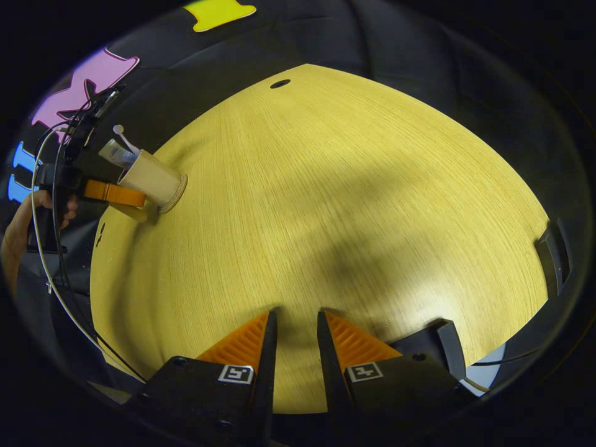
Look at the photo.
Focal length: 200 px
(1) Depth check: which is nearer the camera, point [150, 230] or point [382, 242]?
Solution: point [382, 242]
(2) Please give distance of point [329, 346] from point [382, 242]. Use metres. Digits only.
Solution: 0.099
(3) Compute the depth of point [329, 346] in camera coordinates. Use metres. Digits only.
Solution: 0.092
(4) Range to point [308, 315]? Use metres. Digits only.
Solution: 0.148
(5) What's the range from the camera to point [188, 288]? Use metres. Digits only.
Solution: 0.208
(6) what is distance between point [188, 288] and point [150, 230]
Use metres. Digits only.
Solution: 0.186
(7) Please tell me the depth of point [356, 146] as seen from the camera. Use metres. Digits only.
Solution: 0.204
